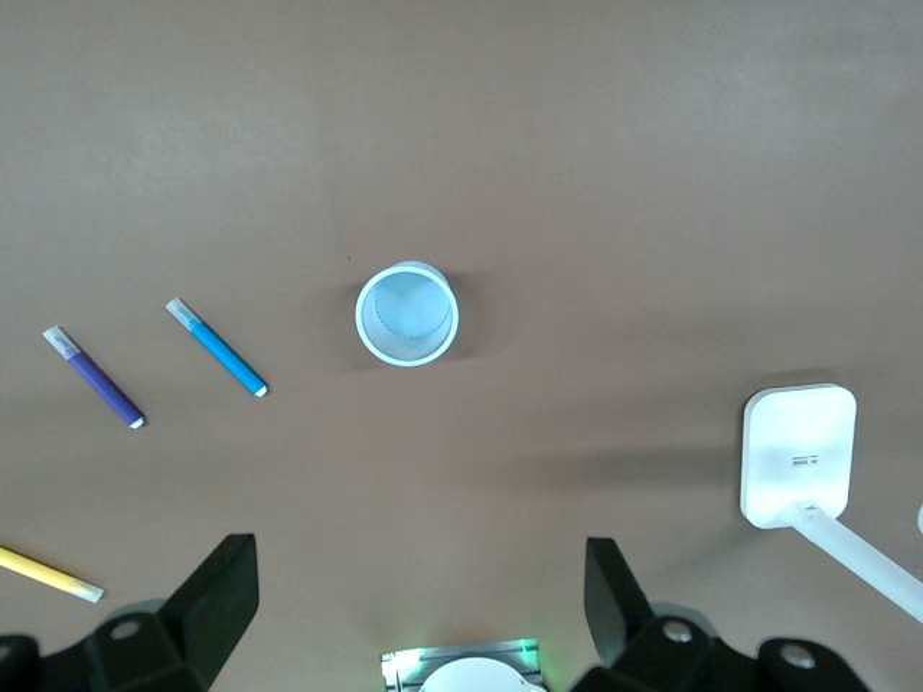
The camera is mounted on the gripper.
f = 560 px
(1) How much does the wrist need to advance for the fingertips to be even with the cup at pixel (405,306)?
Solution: 41.3 cm
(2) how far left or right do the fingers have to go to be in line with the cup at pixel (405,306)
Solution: 4.5 cm left
